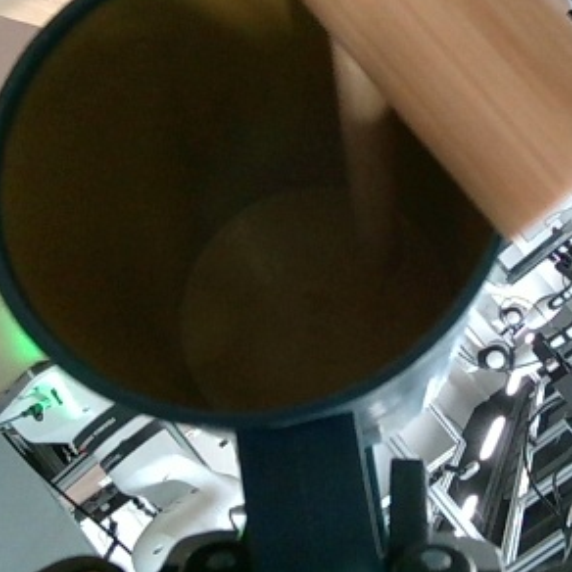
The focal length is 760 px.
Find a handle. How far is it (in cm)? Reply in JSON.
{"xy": [316, 527], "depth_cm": 11.4}
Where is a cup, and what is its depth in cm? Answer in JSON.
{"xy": [167, 224], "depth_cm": 17.3}
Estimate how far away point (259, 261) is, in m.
0.195
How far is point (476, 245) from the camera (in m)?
0.130
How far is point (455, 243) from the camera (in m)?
0.168
